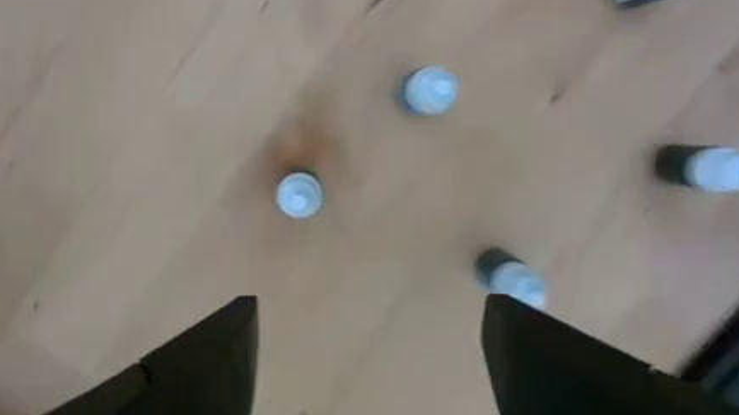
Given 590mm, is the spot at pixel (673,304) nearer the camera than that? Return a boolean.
True
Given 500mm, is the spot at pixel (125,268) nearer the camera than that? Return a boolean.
True
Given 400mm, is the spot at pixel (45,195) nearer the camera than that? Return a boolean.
True
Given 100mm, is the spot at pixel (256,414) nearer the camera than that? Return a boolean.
False
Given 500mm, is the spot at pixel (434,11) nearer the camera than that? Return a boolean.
True
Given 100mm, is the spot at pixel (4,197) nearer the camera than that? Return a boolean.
False
